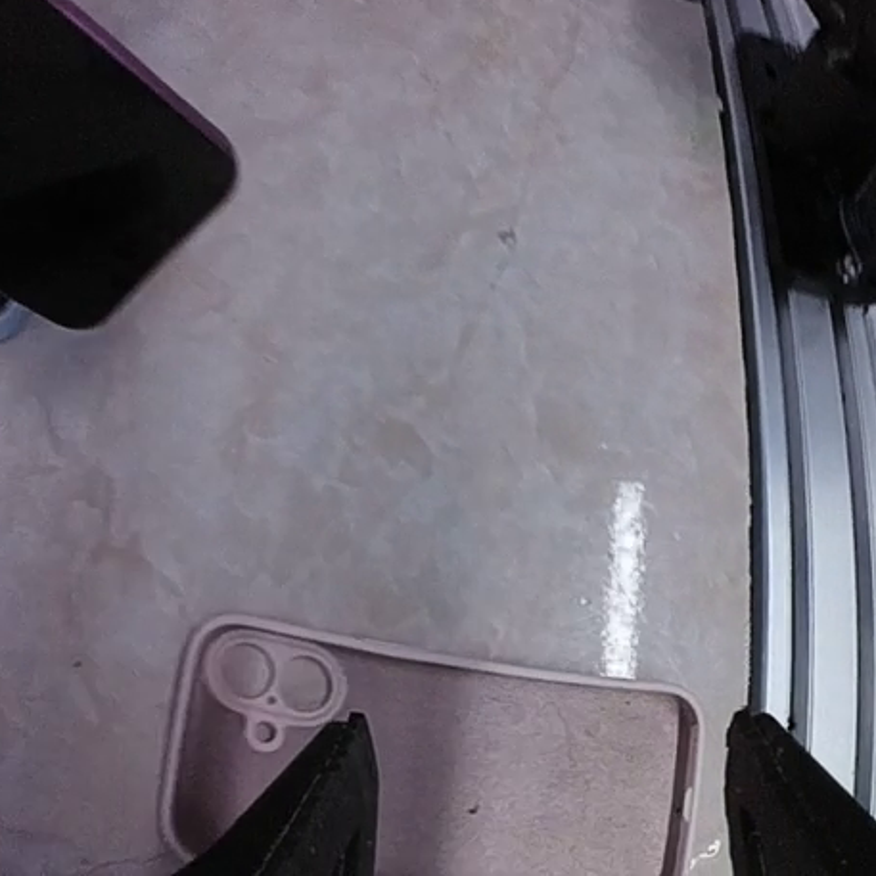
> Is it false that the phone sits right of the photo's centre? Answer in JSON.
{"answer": "yes"}
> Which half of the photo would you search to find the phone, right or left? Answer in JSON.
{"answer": "left"}
